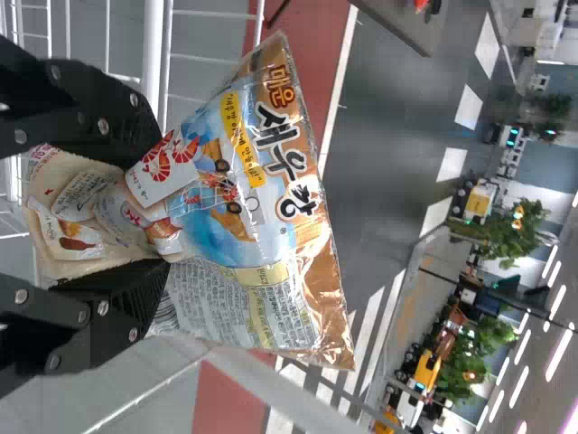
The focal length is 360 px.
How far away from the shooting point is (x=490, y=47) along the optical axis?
5.40 m

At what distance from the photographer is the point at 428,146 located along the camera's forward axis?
4469 mm

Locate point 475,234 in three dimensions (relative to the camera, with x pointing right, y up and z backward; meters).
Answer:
(3.455, -0.375, -6.708)

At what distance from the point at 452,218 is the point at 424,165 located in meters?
2.75

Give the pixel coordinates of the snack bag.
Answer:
(243, 208)

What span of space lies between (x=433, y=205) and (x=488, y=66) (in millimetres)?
2377

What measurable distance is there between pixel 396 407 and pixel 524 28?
6788mm

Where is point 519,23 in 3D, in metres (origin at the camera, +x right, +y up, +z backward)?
(3.639, 3.086, -5.660)

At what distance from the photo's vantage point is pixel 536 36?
5.72 m

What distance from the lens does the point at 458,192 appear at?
22.337 ft

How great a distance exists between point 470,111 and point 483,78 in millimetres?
571

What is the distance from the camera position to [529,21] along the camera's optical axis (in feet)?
18.29

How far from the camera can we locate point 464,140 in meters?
5.92

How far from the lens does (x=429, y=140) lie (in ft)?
14.51

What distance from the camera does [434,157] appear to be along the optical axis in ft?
15.86
